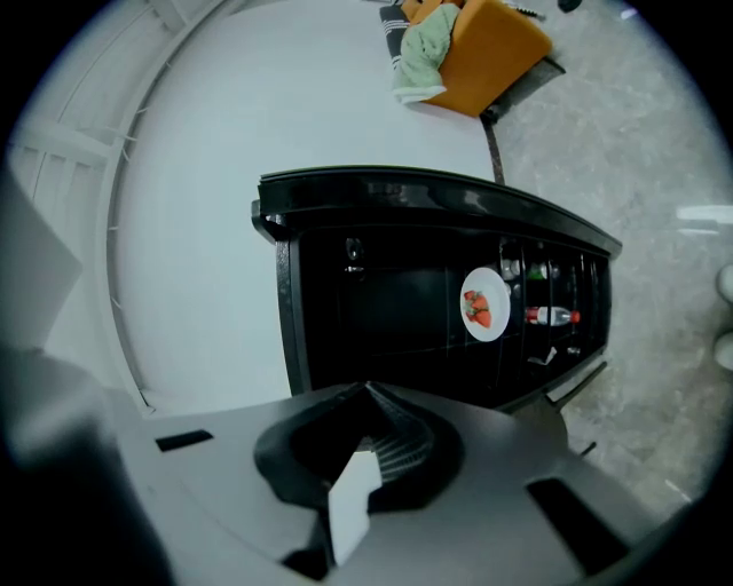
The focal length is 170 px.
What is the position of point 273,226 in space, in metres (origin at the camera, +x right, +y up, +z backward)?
(-0.116, 0.083, -0.189)

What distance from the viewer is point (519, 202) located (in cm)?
18.0

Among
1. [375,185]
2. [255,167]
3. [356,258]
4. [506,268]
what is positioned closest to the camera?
[375,185]

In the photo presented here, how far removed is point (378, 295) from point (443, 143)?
35.42 inches

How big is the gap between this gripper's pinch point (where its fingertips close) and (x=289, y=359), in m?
0.147

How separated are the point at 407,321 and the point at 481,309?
0.772 ft

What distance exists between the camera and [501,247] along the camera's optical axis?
279 mm

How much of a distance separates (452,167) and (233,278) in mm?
1203

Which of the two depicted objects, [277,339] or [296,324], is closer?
[296,324]

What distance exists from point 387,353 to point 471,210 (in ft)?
1.487

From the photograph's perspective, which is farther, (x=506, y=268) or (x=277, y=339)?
(x=277, y=339)

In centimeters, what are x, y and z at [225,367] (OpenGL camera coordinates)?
(-75.0, -39.3, -71.9)

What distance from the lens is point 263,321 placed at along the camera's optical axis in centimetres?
71.6

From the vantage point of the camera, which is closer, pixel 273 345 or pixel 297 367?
pixel 297 367

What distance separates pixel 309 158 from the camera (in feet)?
2.100

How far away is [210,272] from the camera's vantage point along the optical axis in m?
0.651

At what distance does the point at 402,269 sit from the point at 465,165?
2.565 feet

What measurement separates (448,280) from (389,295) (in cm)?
19.1

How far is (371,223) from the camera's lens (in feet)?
0.706

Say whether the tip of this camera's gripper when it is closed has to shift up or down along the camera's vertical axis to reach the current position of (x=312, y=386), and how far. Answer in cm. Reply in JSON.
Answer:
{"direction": "down", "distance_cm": 7.4}

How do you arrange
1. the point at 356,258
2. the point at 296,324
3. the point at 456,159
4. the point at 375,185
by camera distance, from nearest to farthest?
1. the point at 375,185
2. the point at 296,324
3. the point at 356,258
4. the point at 456,159

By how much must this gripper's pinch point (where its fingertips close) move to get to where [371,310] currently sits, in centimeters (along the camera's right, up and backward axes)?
(1.9, 0.1, -40.5)

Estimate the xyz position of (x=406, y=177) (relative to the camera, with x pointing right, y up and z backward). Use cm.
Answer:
(4.1, 12.5, -16.4)

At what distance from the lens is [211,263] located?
0.646m

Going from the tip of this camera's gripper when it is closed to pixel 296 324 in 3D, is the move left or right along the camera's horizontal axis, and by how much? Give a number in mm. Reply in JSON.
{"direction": "left", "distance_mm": 84}

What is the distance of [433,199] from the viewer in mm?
178

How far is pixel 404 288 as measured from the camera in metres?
0.509
